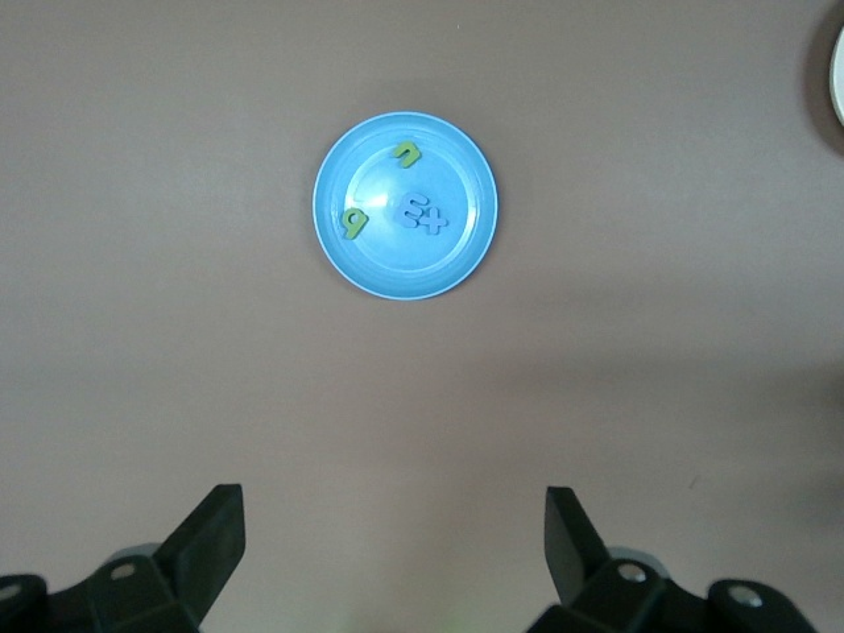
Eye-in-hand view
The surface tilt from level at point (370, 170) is 6°.
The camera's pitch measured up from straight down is 9°.
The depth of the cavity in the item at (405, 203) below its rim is 18 mm.
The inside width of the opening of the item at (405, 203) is 187 mm.
